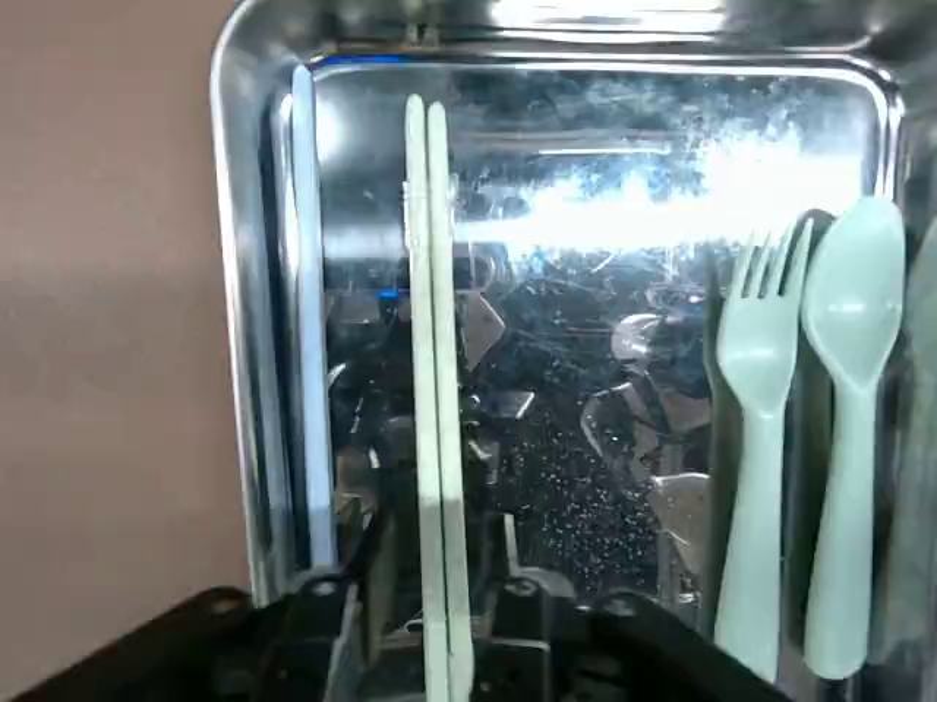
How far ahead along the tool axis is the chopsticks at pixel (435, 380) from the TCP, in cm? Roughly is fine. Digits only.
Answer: 1
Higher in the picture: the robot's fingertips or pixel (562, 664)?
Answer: the robot's fingertips
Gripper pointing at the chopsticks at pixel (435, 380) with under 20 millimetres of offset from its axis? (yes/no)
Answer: no
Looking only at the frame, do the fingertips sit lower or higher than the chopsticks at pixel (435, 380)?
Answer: lower
